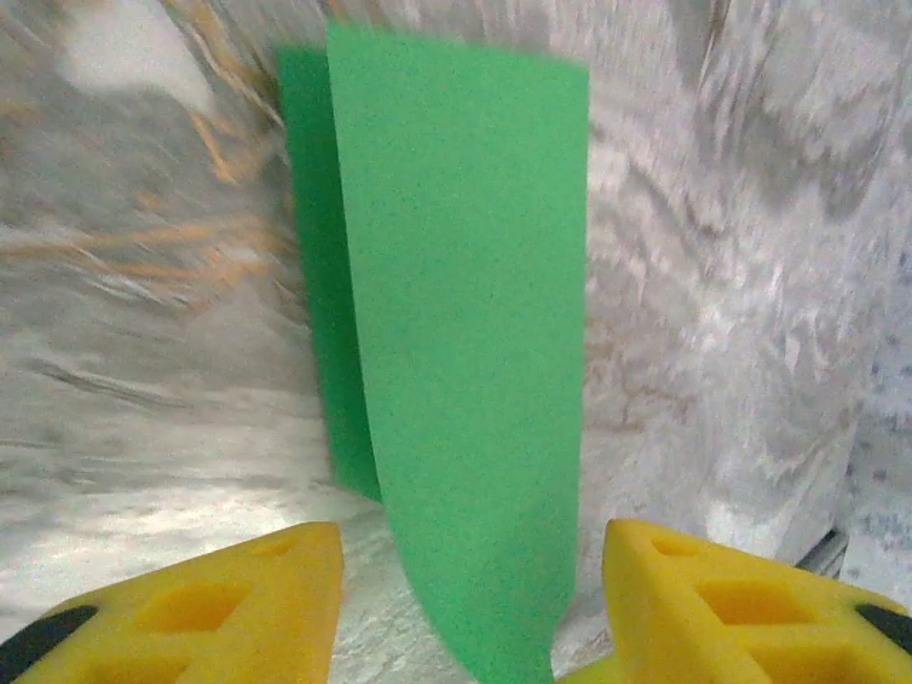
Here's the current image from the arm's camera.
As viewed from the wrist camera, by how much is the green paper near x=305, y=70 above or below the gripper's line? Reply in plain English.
Around 0.07 meters up, I think.
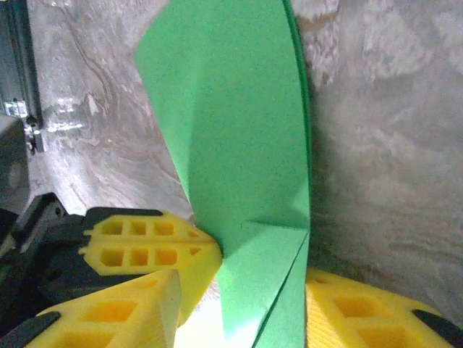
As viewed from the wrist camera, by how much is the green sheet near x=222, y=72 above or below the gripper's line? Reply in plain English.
Around 0.06 meters up, I think.
